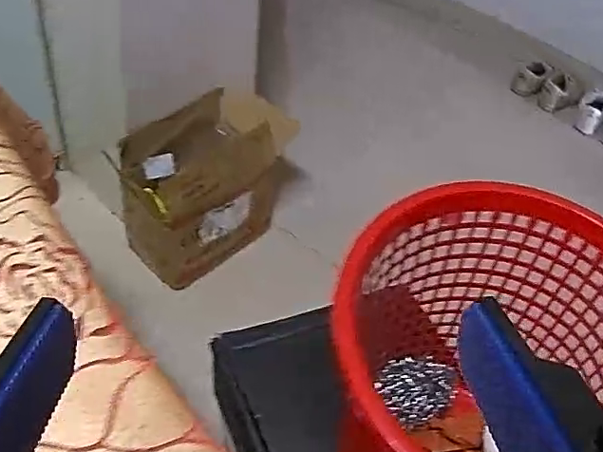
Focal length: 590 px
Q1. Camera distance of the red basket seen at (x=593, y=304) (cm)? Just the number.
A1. 31.7

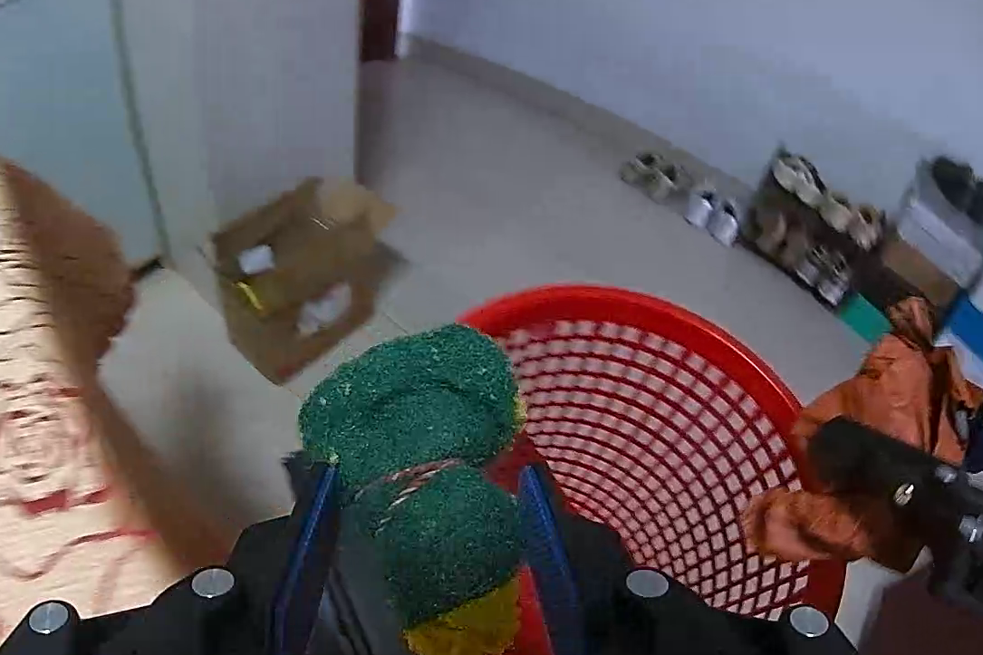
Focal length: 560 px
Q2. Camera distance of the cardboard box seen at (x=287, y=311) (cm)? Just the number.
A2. 91.5

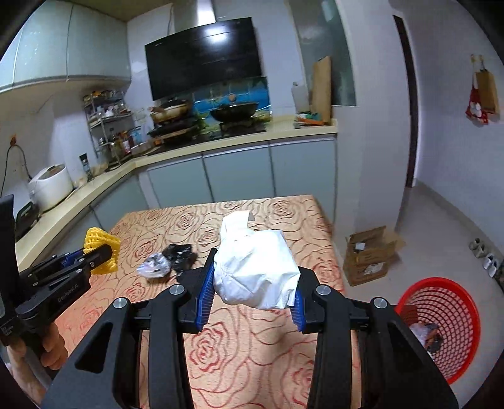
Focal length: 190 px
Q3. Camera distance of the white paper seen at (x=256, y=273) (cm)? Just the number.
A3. 9.4

